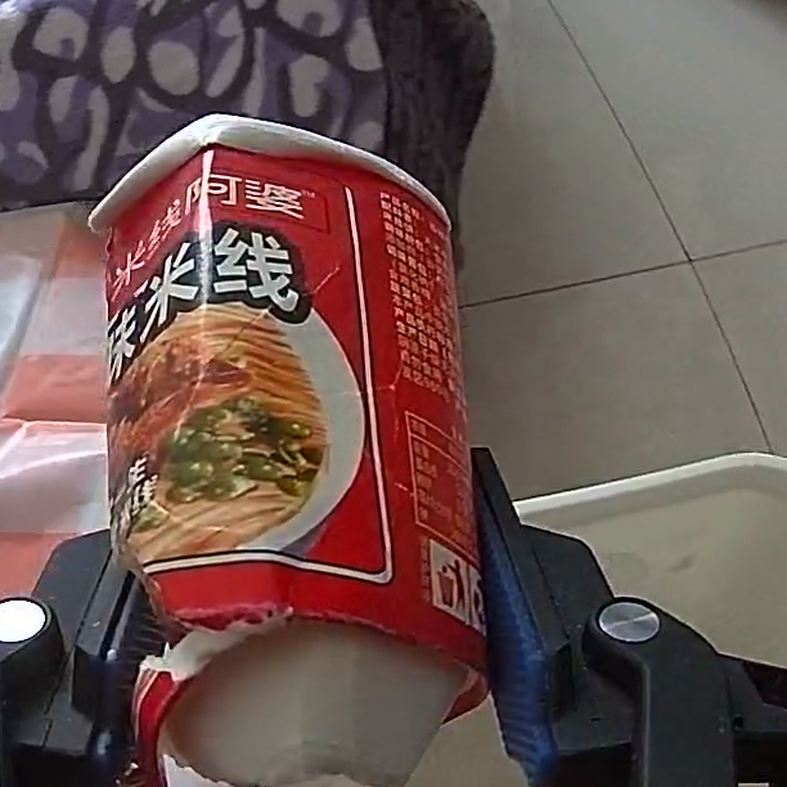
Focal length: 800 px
1. What width must the gripper clear to close on the noodle cup? I need it in m. A rough figure will do. Answer in a sentence.
That'd be about 0.05 meters.
2. the noodle cup vs the white bin, which is further away
Answer in a sentence.
The white bin is deeper.
